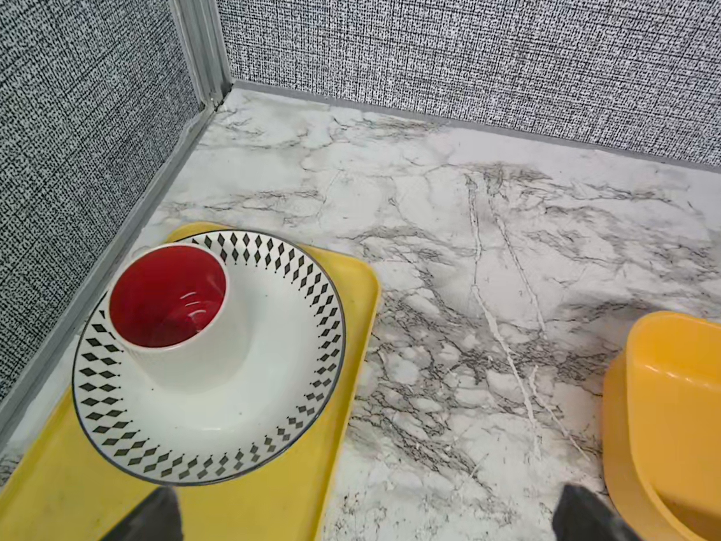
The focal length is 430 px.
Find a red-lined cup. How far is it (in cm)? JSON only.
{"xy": [177, 311], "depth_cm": 33.8}
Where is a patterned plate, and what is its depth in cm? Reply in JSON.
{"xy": [172, 436], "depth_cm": 31.0}
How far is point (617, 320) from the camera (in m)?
0.403
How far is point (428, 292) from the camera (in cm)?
40.7
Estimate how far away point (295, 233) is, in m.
0.436
